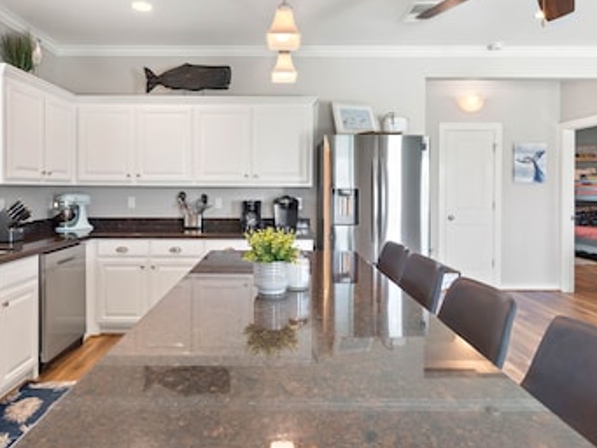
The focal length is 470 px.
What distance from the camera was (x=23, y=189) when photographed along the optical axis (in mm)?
3734

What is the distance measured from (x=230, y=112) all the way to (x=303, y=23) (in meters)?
1.01

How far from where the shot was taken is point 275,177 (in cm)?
423

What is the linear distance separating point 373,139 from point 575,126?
3.03 m

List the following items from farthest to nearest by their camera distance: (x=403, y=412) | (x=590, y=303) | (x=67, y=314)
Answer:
(x=590, y=303)
(x=67, y=314)
(x=403, y=412)

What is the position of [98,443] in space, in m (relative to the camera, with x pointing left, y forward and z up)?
(0.29, 0.68, -0.31)

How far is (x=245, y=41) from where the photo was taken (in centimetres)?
423

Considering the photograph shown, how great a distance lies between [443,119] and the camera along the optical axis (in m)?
5.76

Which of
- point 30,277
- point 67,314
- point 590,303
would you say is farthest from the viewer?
point 590,303

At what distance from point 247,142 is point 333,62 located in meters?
1.22

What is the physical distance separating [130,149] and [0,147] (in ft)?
4.11

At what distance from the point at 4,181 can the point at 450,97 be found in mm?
4879

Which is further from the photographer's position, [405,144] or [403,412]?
[405,144]

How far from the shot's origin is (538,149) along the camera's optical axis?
19.0ft

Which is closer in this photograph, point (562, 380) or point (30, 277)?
point (562, 380)

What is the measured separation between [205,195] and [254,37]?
1554 millimetres

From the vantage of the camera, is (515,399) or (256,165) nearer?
(515,399)

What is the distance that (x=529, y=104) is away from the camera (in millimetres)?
5779

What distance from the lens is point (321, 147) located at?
4278 millimetres

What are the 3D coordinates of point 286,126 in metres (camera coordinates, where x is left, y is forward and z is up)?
(0.12, 4.18, 0.90)

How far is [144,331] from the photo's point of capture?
1213 millimetres

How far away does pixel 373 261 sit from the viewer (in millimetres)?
4160

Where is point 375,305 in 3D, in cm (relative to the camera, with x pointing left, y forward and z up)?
(-25, 156, -26)
